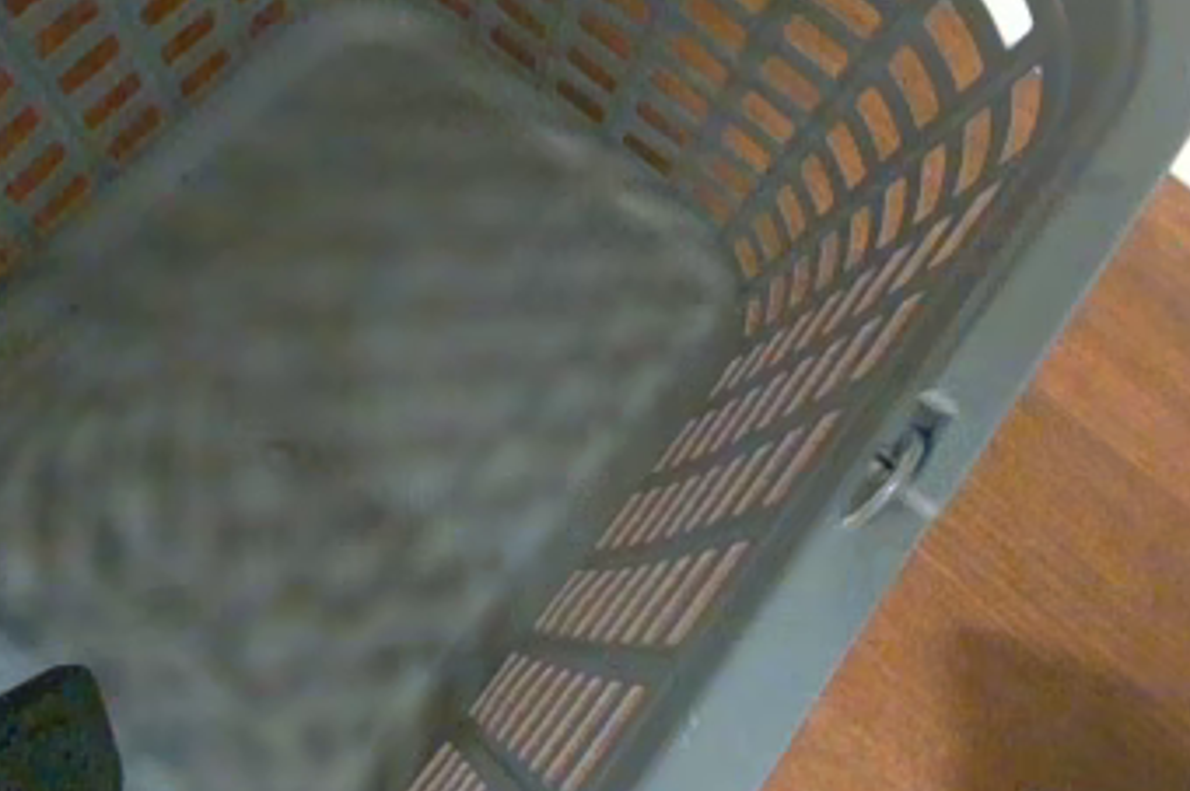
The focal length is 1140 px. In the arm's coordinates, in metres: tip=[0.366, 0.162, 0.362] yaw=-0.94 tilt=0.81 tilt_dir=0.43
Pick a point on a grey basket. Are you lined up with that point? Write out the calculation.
Grey basket: pixel (495, 85)
Going straight down, the gripper lands at: (495, 713)
Offset right in the picture: about -0.011 m
Offset up in the picture: about 0.257 m
Picture right, in the arm's axes = (cos(yaw), sin(yaw)) = (cos(-0.94), sin(-0.94)) = (0.590, -0.808)
Picture up, in the arm's axes = (-sin(yaw), cos(yaw)) = (0.808, 0.590)
Move = offset right * picture right + offset up * picture up = -0.011 * (0.590, -0.808) + 0.257 * (0.808, 0.590) = (0.201, 0.161) m
New position = tip + move = (0.366, 0.162) + (0.201, 0.161) = (0.567, 0.323) m
Length of the move = sqrt(0.201^2 + 0.161^2) = 0.258 m
Lined up (within 0.02 m)? 0.258 >= 0.02, so no
